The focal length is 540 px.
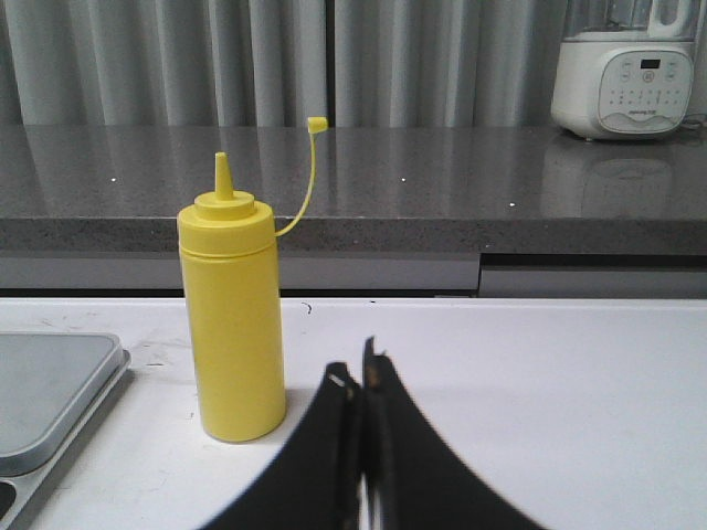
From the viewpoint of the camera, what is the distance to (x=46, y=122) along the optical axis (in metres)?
1.15

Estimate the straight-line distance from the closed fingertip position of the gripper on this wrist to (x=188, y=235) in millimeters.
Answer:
246

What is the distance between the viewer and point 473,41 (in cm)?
108.5

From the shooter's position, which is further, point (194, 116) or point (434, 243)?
point (194, 116)

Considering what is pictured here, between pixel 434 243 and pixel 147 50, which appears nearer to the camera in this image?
pixel 434 243

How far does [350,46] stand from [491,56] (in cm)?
28.9

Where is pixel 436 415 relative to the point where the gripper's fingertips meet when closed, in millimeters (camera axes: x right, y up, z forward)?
(63, -92, 298)

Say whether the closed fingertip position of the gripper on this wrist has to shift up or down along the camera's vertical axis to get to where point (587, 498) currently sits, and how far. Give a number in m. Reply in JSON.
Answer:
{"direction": "down", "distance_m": 0.120}

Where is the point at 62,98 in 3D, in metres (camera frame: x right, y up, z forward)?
(-0.607, 0.324, 1.158)

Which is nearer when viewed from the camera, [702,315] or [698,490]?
[698,490]

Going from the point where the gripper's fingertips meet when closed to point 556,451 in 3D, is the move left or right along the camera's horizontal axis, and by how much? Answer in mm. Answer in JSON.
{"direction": "right", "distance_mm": 139}

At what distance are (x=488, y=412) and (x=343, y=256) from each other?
0.24 meters

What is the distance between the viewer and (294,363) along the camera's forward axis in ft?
1.58

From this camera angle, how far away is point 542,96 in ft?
3.76

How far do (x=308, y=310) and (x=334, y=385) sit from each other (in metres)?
0.48

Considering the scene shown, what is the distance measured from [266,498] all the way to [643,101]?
98.3 cm

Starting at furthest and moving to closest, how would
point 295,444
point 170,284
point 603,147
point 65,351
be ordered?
point 603,147 > point 170,284 > point 65,351 > point 295,444

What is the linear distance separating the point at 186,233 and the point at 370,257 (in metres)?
0.28

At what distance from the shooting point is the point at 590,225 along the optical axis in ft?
1.82

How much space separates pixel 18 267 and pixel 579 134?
2.856 feet

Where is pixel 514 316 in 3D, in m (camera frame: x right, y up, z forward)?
(0.168, -0.066, 0.559)

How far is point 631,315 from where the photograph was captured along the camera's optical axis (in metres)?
0.56

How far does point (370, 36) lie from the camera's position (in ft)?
3.62

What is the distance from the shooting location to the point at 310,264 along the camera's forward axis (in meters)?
0.60

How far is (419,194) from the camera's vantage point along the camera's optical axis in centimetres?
64.9

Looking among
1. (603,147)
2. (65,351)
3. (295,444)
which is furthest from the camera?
(603,147)

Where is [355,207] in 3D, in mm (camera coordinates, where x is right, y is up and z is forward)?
(6, 50, 601)
